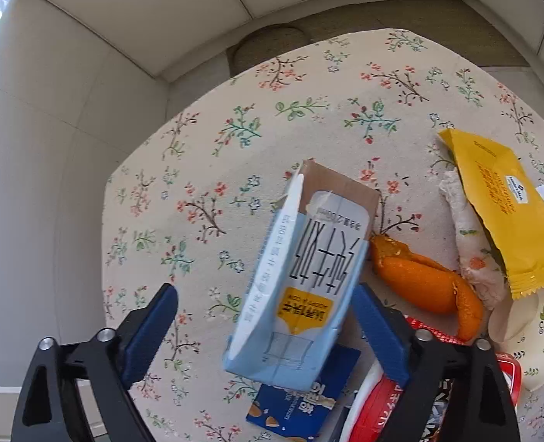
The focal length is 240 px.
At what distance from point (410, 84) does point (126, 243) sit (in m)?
0.334

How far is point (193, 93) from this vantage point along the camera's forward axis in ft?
2.194

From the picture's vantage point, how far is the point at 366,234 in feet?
0.386

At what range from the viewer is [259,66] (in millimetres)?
204

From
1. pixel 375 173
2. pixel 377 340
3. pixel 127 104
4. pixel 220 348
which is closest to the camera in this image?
pixel 377 340

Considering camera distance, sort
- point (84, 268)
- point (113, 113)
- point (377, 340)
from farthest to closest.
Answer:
point (113, 113) > point (84, 268) > point (377, 340)

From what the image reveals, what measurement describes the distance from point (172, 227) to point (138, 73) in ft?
2.322

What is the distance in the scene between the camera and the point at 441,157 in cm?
13.7

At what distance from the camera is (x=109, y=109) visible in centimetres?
46.7

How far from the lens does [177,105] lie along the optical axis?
688 mm

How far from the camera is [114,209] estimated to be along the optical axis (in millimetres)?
269

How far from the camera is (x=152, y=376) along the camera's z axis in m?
0.196

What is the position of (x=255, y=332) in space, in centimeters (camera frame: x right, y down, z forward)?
(-0.8, 5.4, 10.7)

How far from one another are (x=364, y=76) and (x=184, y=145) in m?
0.181

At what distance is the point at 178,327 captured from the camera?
191mm

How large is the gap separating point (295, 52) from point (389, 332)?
24.3cm

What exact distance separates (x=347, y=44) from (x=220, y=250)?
230mm

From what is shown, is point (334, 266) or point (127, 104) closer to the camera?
point (334, 266)

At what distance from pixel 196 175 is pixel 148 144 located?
0.111 meters

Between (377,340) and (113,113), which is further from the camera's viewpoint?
(113,113)

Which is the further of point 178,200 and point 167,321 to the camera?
point 178,200

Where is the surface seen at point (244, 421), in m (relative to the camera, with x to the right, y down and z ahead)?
(-0.022, 0.175, 0.152)

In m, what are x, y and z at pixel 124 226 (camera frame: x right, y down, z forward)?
(-0.180, 0.006, 0.251)
